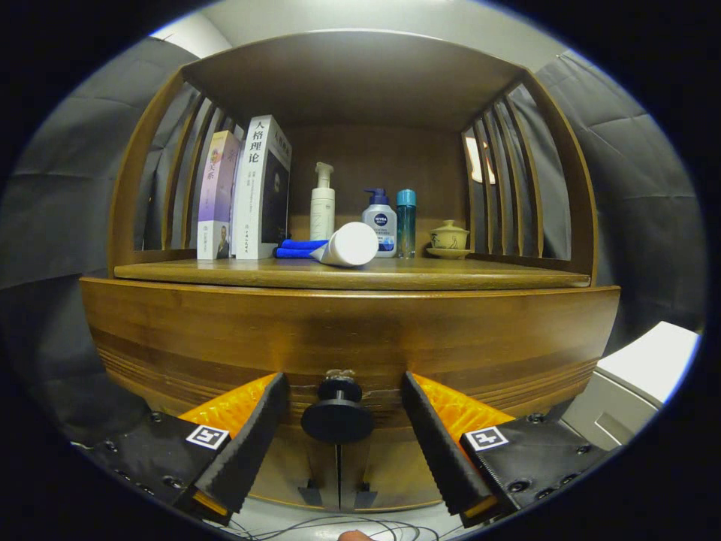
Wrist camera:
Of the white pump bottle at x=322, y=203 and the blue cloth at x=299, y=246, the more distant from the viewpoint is the white pump bottle.
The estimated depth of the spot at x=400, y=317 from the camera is 13 centimeters.
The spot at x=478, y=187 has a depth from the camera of 46 centimeters.
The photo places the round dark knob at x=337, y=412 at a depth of 10 centimeters.
